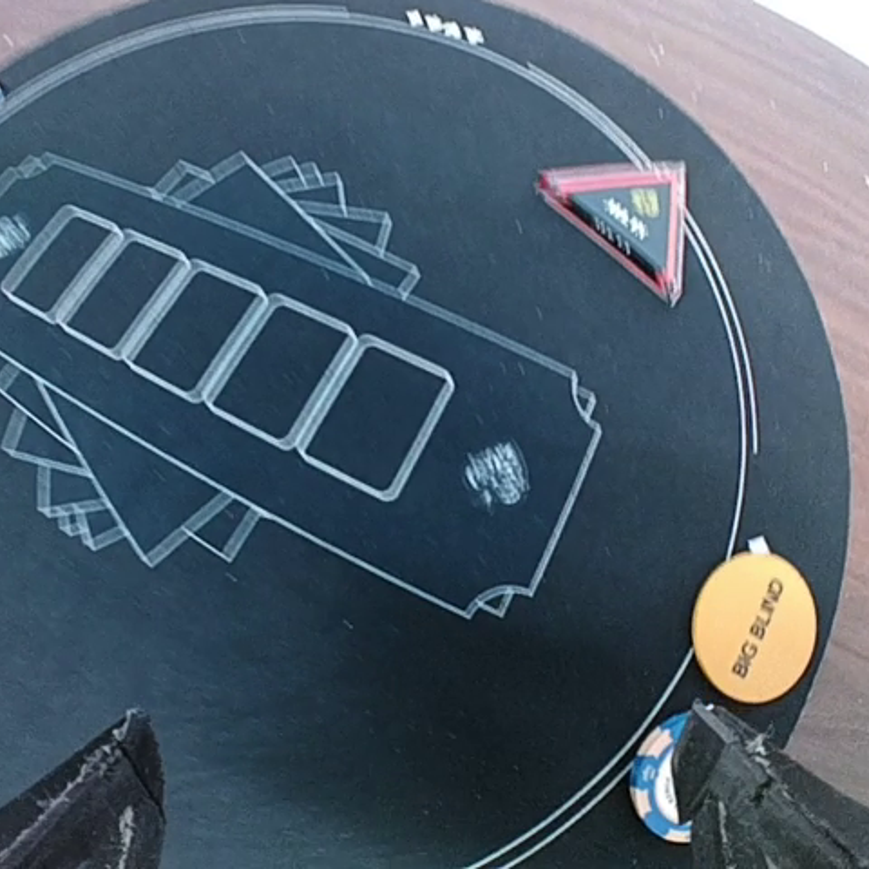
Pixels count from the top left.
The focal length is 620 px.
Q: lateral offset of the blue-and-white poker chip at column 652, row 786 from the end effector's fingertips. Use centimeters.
right: 6.8
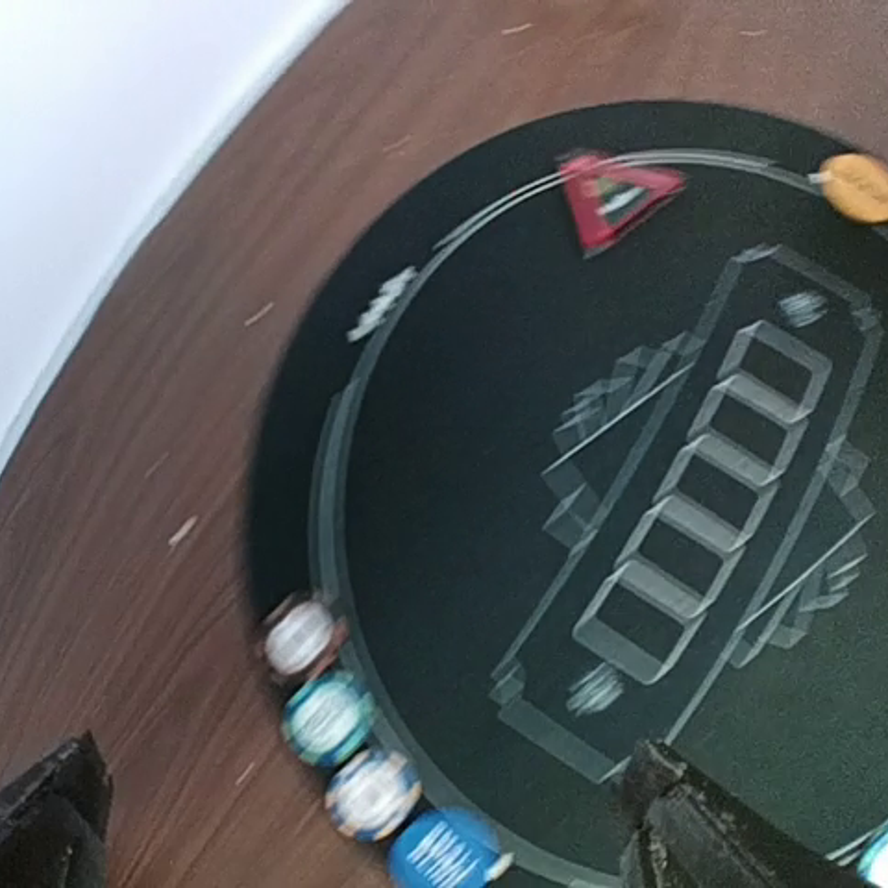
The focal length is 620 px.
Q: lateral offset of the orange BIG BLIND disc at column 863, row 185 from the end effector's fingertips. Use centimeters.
right: 28.9
